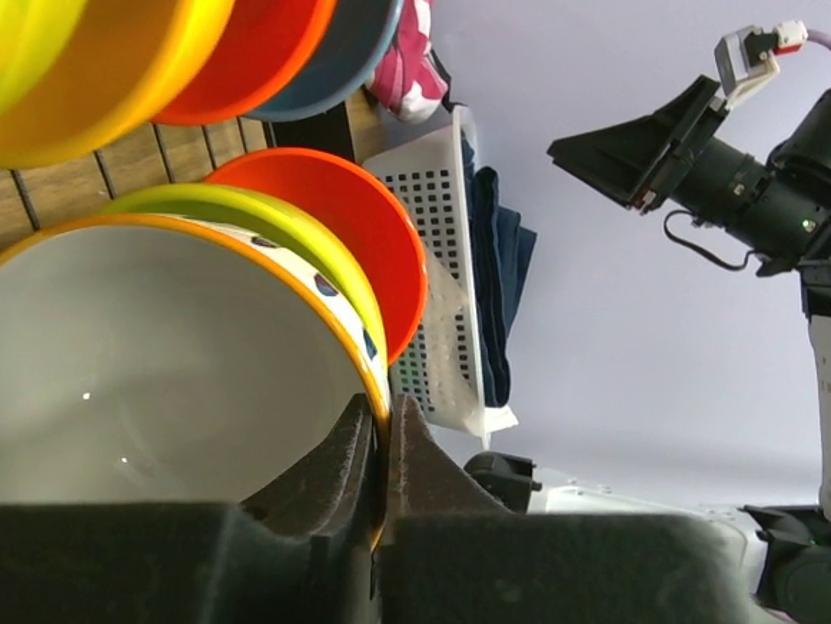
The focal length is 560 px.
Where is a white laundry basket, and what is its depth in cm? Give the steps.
Location: (439, 369)
Opposite edges: (418, 139), (457, 430)
Apparent size = sqrt((457 - 418)^2 + (430 - 139)^2) = 294 px
True size: about 29.2 cm
Distance from the camera = focal length * true size / apparent size = 560 * 29.2 / 294 = 55.6 cm
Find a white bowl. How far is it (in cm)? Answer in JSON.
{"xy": [140, 355], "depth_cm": 15.6}
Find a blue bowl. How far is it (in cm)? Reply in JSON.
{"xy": [366, 16], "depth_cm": 22.9}
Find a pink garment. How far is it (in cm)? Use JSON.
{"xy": [408, 86], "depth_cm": 58.4}
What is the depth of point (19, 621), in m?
0.030
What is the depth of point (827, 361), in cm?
44.6
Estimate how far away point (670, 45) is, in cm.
62.3
